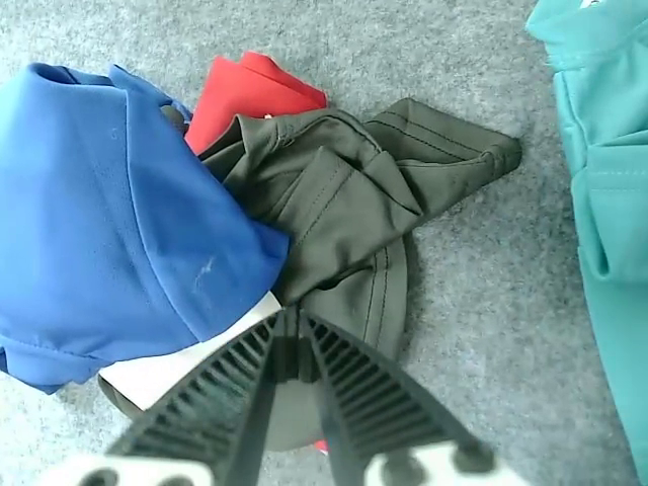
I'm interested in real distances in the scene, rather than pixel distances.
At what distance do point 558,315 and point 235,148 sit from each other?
6.70 inches

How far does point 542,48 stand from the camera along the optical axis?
0.755 ft

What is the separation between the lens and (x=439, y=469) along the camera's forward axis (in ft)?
0.24

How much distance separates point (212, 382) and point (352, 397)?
0.100ft

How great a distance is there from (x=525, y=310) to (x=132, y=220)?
7.11 inches

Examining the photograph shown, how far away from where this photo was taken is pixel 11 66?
0.39m

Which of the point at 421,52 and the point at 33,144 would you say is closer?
the point at 33,144

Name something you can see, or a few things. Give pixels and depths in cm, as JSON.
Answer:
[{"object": "white garment", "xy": [173, 370], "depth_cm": 21.3}, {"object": "blue shirt", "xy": [112, 213], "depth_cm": 17.9}, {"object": "red shirt", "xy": [244, 96], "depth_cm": 22.5}, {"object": "dark olive shirt", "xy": [344, 213], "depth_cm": 21.8}]

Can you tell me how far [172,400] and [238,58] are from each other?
258mm

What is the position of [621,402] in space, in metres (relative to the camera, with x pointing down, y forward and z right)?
(0.068, 0.197, 0.129)

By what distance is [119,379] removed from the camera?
224 mm

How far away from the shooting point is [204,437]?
82 millimetres

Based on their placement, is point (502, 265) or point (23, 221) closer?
point (23, 221)

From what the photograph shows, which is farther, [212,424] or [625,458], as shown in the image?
[625,458]

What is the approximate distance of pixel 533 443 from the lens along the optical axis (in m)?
0.21

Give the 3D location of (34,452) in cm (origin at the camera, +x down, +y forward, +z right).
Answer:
(14.6, 32.0, -20.2)

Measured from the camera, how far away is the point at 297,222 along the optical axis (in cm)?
22.5

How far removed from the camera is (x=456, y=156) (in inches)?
9.28
